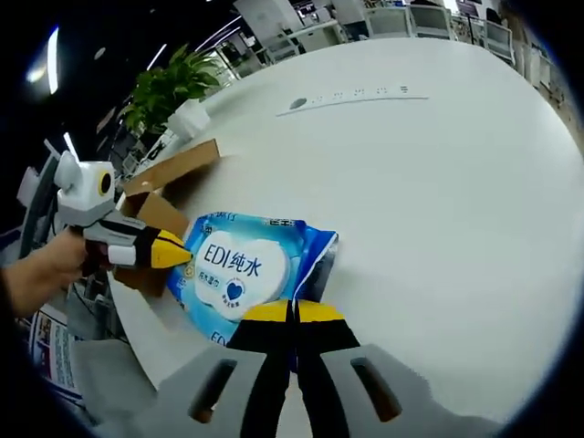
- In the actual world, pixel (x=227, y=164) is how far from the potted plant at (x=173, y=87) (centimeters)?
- About 41.8 cm.
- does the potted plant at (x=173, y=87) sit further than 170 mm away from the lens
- yes
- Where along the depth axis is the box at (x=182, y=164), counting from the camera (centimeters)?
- Around 27.8 cm.
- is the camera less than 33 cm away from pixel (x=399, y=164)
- yes
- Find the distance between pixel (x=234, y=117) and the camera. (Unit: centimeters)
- Pixel (x=234, y=117) sits about 48.5 cm away.
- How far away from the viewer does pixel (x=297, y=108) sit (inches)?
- Roughly 13.4 in.
